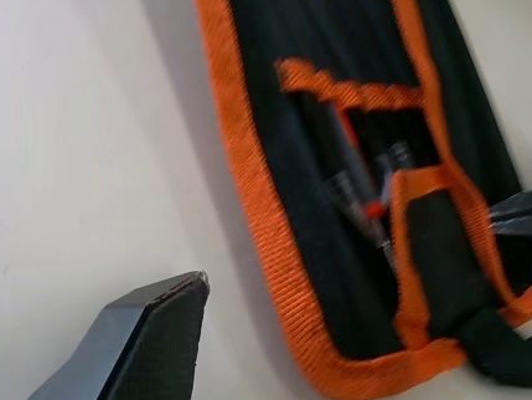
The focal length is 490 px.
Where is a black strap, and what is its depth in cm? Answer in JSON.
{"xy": [507, 358], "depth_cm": 15.1}
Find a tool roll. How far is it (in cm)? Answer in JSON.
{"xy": [370, 159], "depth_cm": 16.2}
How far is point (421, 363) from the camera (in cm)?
13.4
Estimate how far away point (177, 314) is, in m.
0.083
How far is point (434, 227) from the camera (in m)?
0.159
